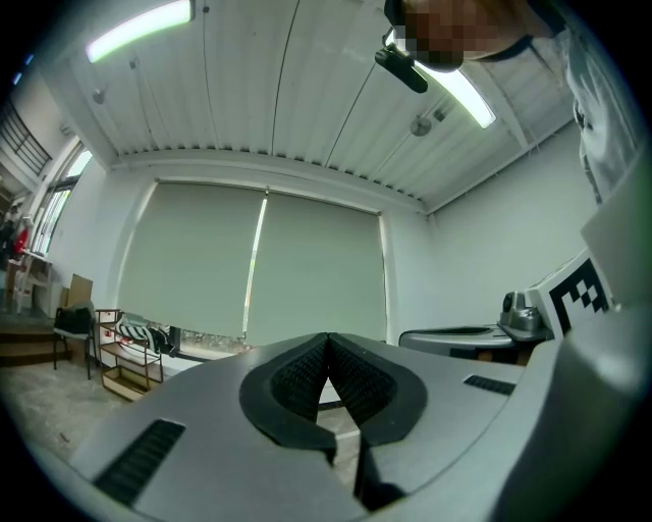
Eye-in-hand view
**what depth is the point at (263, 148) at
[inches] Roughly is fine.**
Approximately 72 inches.

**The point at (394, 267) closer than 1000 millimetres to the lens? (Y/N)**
N

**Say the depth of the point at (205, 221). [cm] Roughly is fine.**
Its depth is about 171 centimetres.

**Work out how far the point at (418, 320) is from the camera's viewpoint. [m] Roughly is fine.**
Somewhere near 2.14 metres.

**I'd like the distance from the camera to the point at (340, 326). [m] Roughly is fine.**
1.94 metres or so.

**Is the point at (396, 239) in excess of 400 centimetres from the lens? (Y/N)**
N

